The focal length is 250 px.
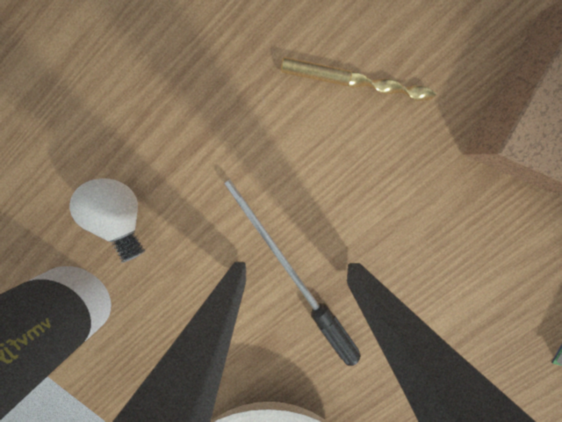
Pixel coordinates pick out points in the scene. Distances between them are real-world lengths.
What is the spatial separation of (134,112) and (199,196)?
0.050 m

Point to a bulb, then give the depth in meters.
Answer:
(108, 214), 0.107 meters

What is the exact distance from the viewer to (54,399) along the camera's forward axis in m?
1.197

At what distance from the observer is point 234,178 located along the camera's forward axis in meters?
0.126

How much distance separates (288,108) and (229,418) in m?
0.161

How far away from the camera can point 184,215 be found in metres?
0.131

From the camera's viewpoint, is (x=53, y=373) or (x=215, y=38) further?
(x=53, y=373)

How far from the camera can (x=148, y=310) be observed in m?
0.143

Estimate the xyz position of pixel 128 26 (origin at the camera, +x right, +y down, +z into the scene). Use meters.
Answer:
(-0.069, -0.084, 0.112)

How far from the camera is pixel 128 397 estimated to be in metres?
0.156

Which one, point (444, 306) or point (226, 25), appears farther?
point (444, 306)

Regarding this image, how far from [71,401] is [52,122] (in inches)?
67.22

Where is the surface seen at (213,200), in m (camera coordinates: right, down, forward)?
(-0.035, -0.005, 0.129)

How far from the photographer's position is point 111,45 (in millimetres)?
114

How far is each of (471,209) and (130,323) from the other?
20.0cm

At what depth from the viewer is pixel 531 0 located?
0.109 m

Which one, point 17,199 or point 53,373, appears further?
point 53,373

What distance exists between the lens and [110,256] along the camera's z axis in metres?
0.136

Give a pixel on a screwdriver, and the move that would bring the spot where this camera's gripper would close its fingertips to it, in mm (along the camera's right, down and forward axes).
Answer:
(320, 309), offset (13, 20, 1)
